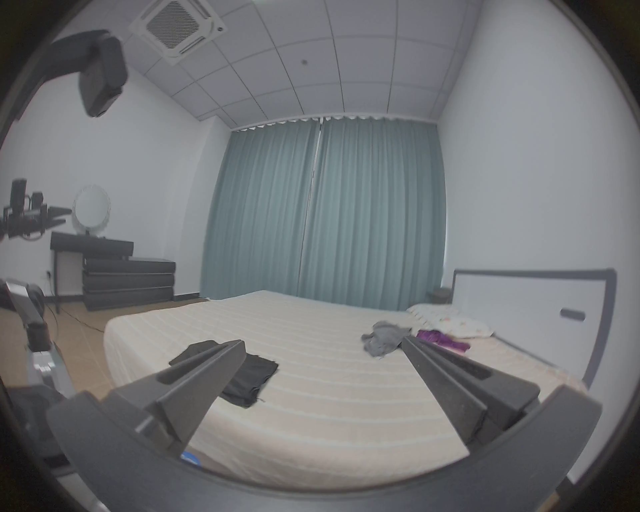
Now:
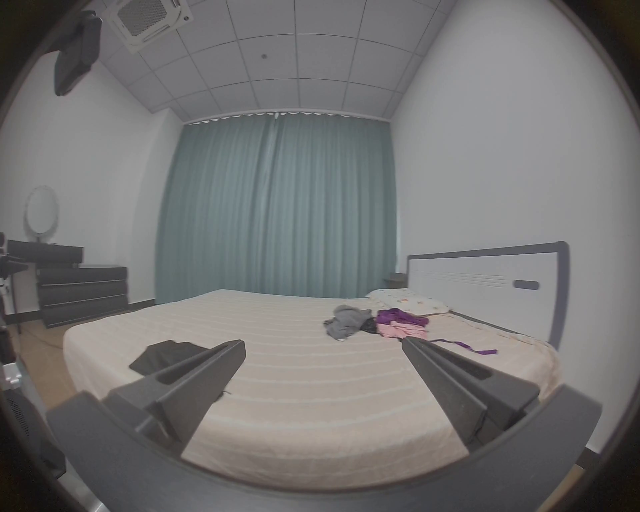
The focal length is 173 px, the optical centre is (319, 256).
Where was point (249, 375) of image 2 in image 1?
[284, 384]
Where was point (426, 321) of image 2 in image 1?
[467, 346]
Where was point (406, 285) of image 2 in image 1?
[450, 301]
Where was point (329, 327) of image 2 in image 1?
[367, 342]
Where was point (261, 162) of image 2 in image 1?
[307, 168]
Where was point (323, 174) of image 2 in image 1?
[369, 180]
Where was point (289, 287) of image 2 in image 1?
[330, 293]
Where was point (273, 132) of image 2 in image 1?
[319, 137]
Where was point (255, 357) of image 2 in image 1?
[290, 366]
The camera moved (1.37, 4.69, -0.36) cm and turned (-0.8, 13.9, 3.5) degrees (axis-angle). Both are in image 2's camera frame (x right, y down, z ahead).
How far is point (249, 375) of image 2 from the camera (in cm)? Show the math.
Match in image 1: (284, 384)
Lens distortion: too large to triangulate
Depth ~ 41.4 cm
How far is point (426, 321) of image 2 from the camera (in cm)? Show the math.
Match in image 1: (467, 346)
Lens distortion: too large to triangulate
Depth ~ 72.6 cm
